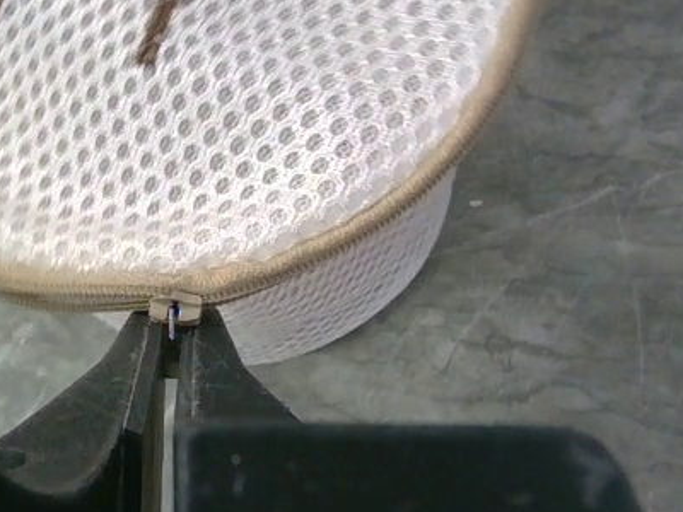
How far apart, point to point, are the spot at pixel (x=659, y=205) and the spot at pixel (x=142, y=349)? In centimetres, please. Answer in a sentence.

The spot at pixel (x=659, y=205) and the spot at pixel (x=142, y=349) are 21.6 cm apart.

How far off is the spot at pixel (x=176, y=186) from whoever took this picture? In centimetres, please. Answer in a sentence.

The spot at pixel (x=176, y=186) sits 13.3 cm from the camera.

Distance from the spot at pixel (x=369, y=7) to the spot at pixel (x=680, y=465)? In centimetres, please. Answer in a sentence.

The estimated distance from the spot at pixel (x=369, y=7) to the spot at pixel (x=680, y=465) is 18.3 cm.

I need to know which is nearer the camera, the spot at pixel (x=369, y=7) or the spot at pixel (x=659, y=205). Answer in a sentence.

Weighing the spot at pixel (x=369, y=7) against the spot at pixel (x=659, y=205) for camera distance, the nearer is the spot at pixel (x=369, y=7).

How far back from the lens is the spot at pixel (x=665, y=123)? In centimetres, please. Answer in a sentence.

From where the picture was taken, the spot at pixel (x=665, y=123) is about 28.2 cm away.

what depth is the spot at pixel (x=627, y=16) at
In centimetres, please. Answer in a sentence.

The spot at pixel (x=627, y=16) is at a depth of 29.5 cm.

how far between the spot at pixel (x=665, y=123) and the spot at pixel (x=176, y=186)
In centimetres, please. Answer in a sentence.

A string stretched from the spot at pixel (x=665, y=123) to the spot at pixel (x=176, y=186) would measure 20.8 cm.

